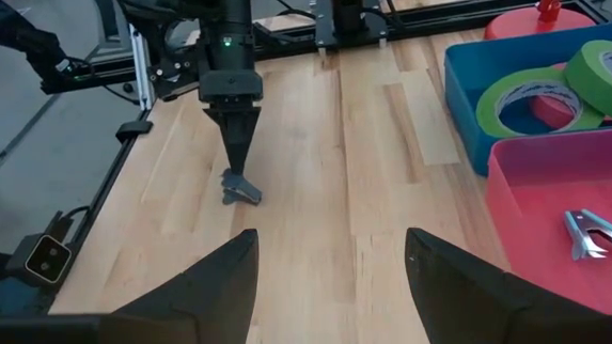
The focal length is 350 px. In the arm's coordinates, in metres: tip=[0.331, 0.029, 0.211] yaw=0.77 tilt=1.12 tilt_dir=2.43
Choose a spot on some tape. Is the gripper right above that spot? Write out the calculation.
Tape: at (606, 71)
Where the gripper would land: below the image
Gap right in the image ≈ 0.277 m
Gap up in the image ≈ 0.263 m
Image right, in the arm's axes = (cos(yaw), sin(yaw)) = (cos(0.77), sin(0.77)) = (0.718, 0.696)
Image up, in the arm's axes = (-sin(yaw), cos(yaw)) = (-0.696, 0.718)
Move = gap right × image right + gap up × image up = 0.277 × (0.718, 0.696) + 0.263 × (-0.696, 0.718) = (0.016, 0.382) m
Target = tip + move = (0.331, 0.029) + (0.016, 0.382) = (0.347, 0.411) m
Distance to move = √(0.016² + 0.382²) = 0.382 m
Lined up (within 0.02 m)? 0.382 ≥ 0.02, so no
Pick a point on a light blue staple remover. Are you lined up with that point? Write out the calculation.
Light blue staple remover: at (584, 223)
Where the gripper would land: below the image
Gap right in the image ≈ 0.215 m
Gap up in the image ≈ 0.130 m
Image right, in the arm's axes = (cos(yaw), sin(yaw)) = (cos(0.77), sin(0.77)) = (0.718, 0.696)
Image up, in the arm's axes = (-sin(yaw), cos(yaw)) = (-0.696, 0.718)
Move = gap right × image right + gap up × image up = 0.215 × (0.718, 0.696) + 0.130 × (-0.696, 0.718) = (0.064, 0.243) m
Target = tip + move = (0.331, 0.029) + (0.064, 0.243) = (0.395, 0.272) m
Distance to move = √(0.064² + 0.243²) = 0.251 m
Lined up (within 0.02 m)? 0.251 ≥ 0.02, so no
